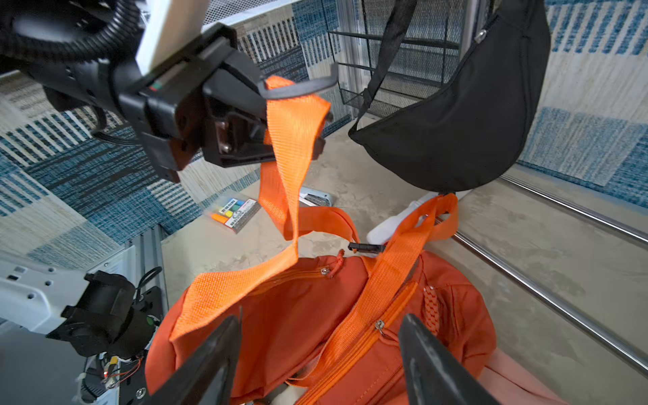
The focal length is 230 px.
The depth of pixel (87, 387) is 365 millimetres.
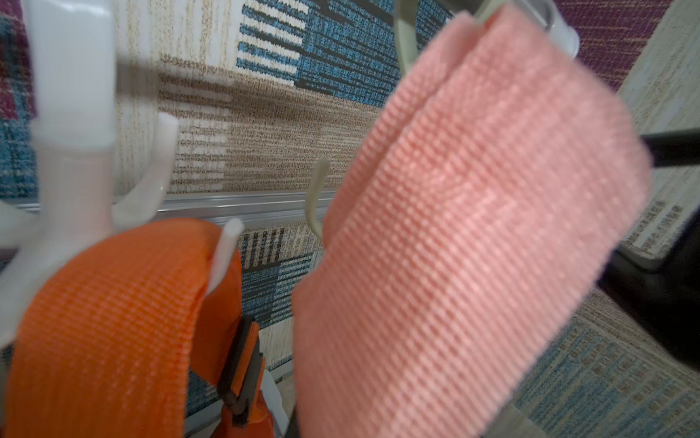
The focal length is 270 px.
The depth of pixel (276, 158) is 334 millimetres.
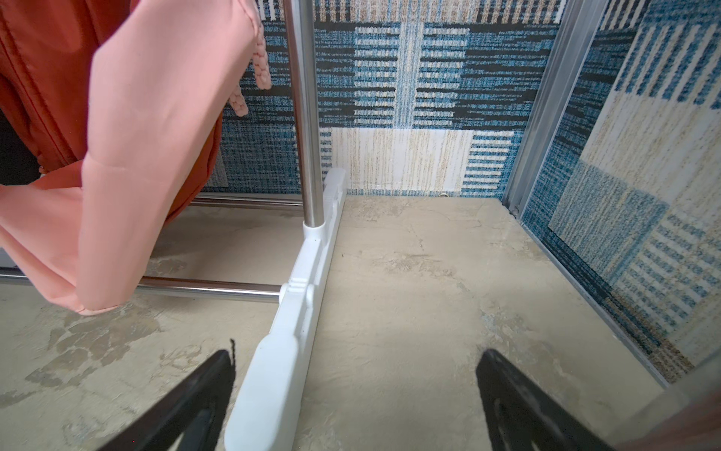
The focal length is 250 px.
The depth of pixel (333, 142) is 470 millimetres.
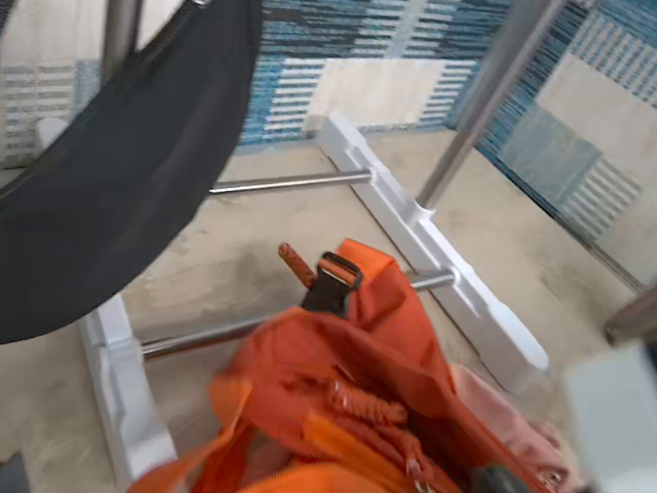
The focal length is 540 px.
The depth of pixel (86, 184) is 295 millimetres.
